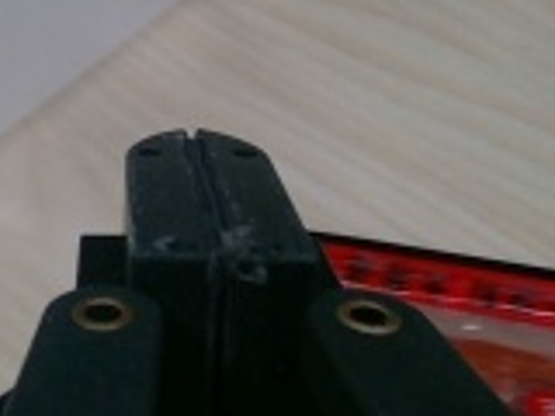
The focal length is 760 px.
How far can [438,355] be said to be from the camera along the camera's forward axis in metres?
0.071

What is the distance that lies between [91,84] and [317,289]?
15.4 centimetres

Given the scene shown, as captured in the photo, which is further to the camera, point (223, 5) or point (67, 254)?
point (223, 5)

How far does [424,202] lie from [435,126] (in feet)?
0.092

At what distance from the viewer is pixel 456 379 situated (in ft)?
0.221

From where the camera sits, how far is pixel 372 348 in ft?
0.231

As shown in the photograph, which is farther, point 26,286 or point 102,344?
point 26,286

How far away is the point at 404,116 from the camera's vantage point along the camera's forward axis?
23.5cm

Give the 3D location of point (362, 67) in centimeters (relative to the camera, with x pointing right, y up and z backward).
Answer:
(2.5, 4.4, -24.2)

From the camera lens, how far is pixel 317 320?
7.3 cm

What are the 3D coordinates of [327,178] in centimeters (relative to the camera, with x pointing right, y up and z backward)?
(1.3, 0.8, -21.7)

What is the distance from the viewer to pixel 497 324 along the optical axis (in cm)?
17.0

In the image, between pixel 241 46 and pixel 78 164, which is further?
pixel 241 46

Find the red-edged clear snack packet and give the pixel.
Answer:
(546, 334)

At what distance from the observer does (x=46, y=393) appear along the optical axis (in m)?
0.059

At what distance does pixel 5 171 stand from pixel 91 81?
40 millimetres

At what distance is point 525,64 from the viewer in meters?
0.256
